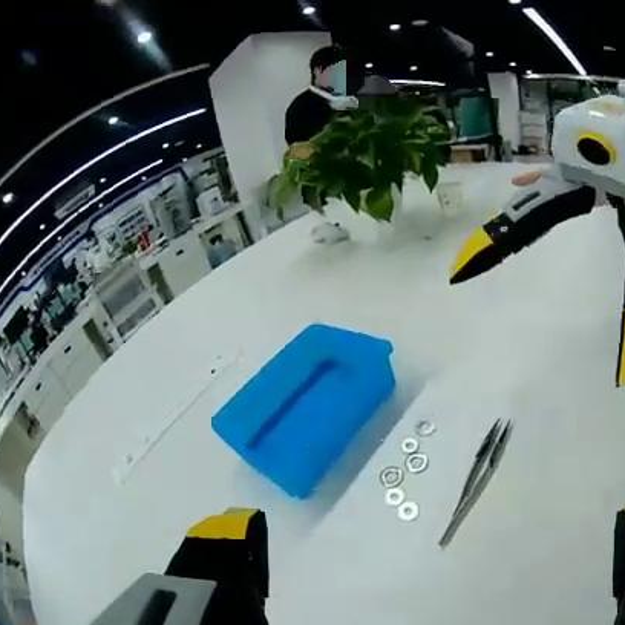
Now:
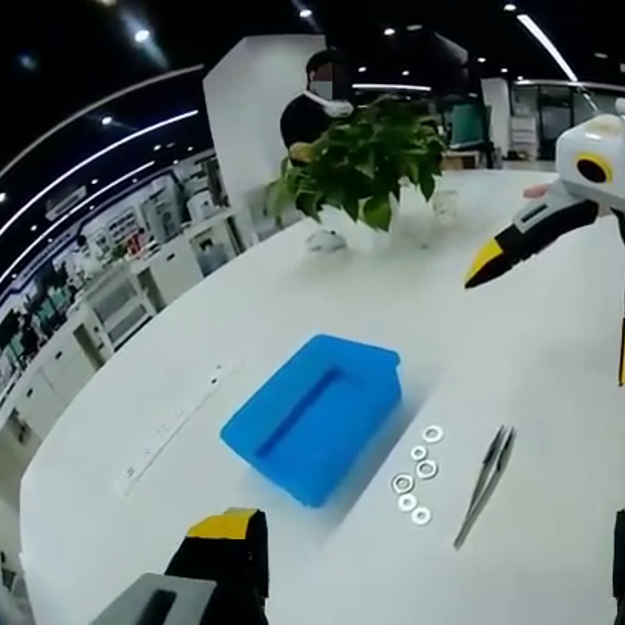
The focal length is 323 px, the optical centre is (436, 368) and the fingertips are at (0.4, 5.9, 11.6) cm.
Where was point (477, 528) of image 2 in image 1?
[467, 524]
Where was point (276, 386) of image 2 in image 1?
[269, 375]
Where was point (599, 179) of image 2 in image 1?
[602, 162]
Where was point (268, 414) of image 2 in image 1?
[260, 404]
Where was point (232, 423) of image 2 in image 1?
[222, 412]
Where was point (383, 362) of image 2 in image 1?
[376, 351]
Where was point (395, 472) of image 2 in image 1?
[385, 465]
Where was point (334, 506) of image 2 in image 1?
[321, 497]
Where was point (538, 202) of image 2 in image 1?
[530, 190]
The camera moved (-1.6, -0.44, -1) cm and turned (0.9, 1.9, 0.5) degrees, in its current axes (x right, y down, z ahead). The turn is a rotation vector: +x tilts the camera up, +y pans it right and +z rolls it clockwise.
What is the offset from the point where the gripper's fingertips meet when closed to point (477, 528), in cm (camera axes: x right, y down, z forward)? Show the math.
In image 1: (467, 524)
Lens distortion: too large to triangulate
Estimated depth: about 22.6 cm
Right of the camera: about 3.2 cm
Down from the camera: about 12.3 cm
Offset = (right, down, depth) - fingertips = (3.2, 12.3, 22.6) - (0.4, 5.9, 11.6) = (2.8, 6.4, 11.0) cm
Would the fingertips close on that exact spot? no
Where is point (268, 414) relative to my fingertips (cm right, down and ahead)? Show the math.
In image 1: (260, 404)
Lens distortion: too large to triangulate
Estimated depth: about 30.9 cm
Right of the camera: about -18.0 cm
Down from the camera: about 4.9 cm
Offset = (right, down, depth) - fingertips = (-18.0, 4.9, 30.9) - (0.4, 5.9, 11.6) = (-18.4, -1.0, 19.3) cm
Would the fingertips close on that exact spot? no
